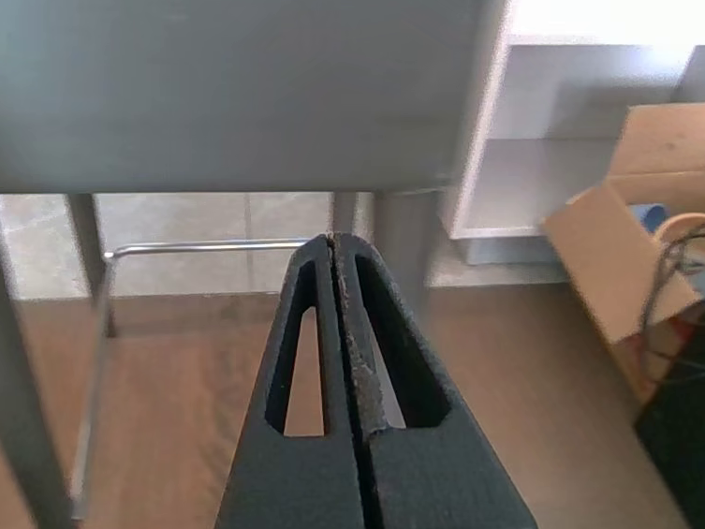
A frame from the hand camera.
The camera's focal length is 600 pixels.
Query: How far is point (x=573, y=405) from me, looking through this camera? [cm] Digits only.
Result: 98.1
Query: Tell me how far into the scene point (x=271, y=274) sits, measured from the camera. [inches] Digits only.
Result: 45.4
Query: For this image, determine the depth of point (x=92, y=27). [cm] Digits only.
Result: 30.9
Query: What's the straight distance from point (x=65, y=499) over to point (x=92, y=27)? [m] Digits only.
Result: 0.499
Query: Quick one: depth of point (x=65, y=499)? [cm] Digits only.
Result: 59.6
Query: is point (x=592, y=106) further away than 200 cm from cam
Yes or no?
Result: no
